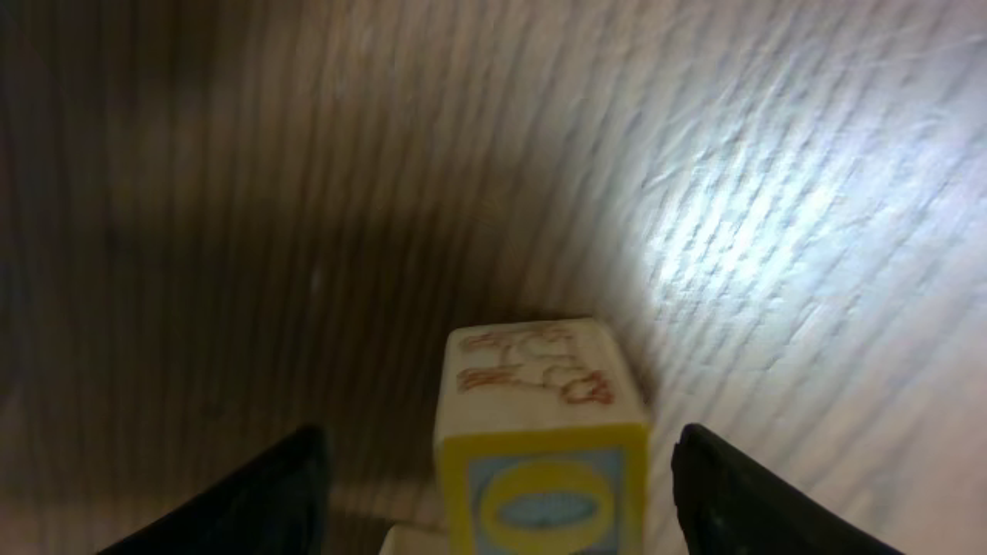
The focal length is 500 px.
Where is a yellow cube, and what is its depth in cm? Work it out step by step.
Position in the image: (543, 417)
Edge pixels: (435, 437), (646, 437)
Size in the image = 646 − 435 = 211 px
Physical size ≈ 3.0 cm
Distance = focal length × physical size / size in the image = 500 × 3.0 / 211 = 7.1 cm
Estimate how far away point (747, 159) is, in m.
0.08
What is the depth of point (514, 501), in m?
0.07
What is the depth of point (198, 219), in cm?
8.6
